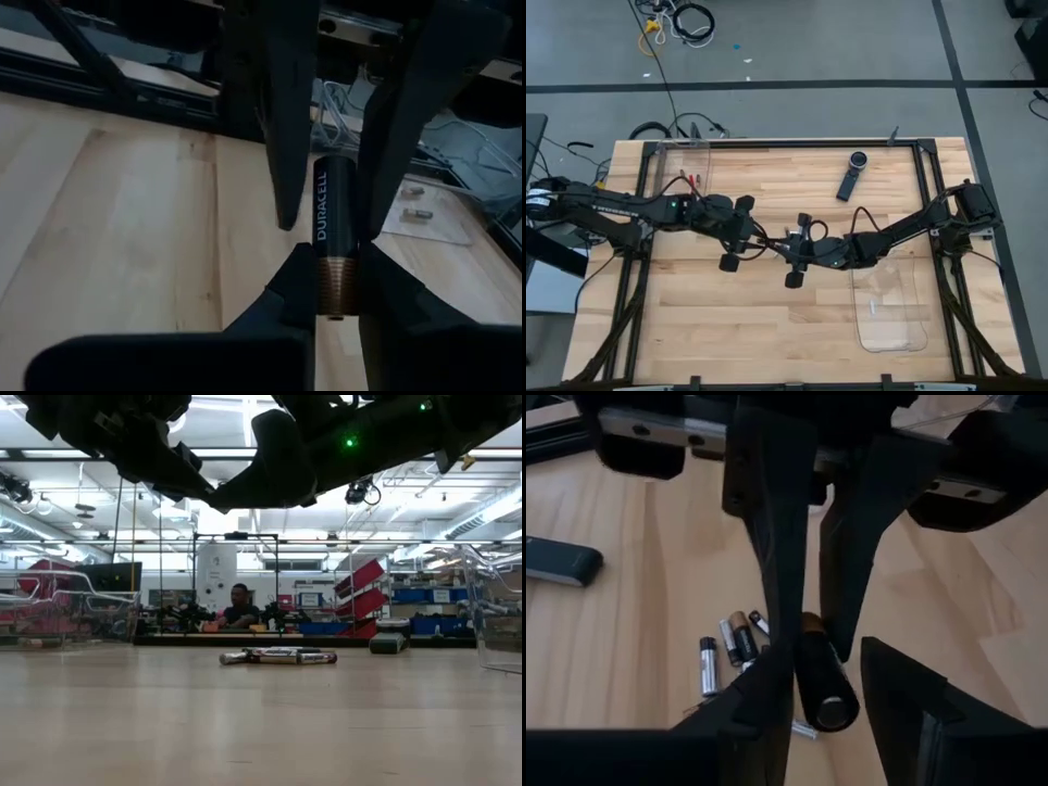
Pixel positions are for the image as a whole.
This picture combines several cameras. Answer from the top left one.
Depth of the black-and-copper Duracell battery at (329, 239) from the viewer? 10.2 centimetres
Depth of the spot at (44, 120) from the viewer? 39.4 centimetres
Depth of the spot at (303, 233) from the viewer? 36.4 centimetres
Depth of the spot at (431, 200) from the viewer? 50.2 centimetres
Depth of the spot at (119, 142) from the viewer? 40.2 centimetres
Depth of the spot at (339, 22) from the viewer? 12.8 centimetres
